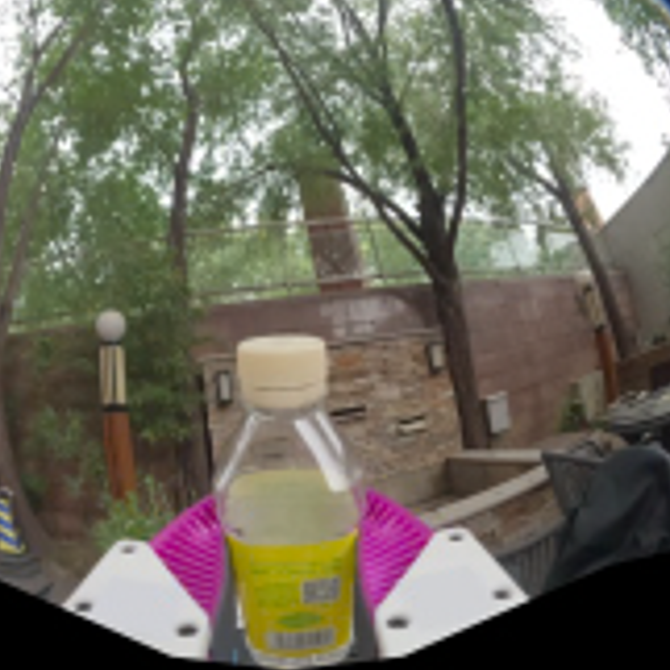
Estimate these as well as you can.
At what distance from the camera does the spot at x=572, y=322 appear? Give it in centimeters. 450.5cm
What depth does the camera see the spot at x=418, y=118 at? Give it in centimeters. 362.3cm
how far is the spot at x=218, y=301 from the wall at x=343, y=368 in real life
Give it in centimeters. 139.3cm
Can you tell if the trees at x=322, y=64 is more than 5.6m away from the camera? no
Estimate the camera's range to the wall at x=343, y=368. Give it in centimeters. 357.9cm
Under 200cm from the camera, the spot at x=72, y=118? no
